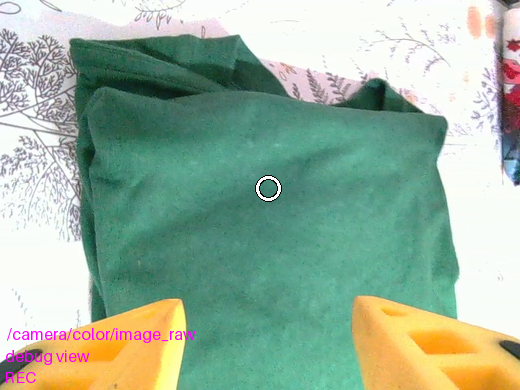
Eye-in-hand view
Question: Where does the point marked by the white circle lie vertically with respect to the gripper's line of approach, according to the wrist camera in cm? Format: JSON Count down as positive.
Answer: {"down_cm": -0.3}

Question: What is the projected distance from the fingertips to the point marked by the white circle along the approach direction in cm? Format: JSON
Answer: {"result_cm": 8.1}

